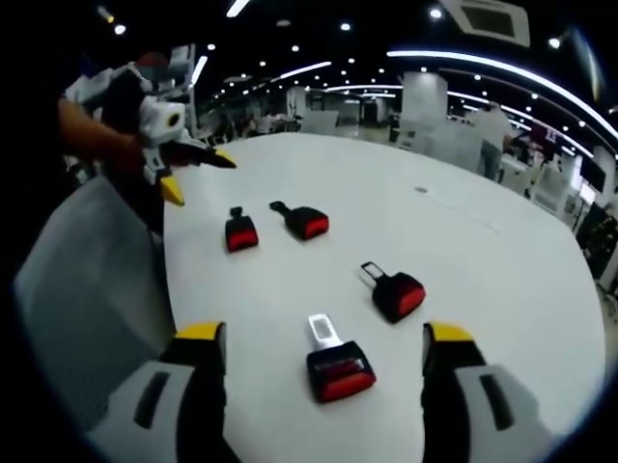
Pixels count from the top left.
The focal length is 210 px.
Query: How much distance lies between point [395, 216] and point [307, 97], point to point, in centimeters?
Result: 602.2 cm
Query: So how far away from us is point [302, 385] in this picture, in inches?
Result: 5.6 in
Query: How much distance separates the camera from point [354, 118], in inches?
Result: 195.3 in
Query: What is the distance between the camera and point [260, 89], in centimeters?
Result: 454.5 cm
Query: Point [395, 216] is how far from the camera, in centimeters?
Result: 38.1 cm
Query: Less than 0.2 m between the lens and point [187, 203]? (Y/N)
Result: N
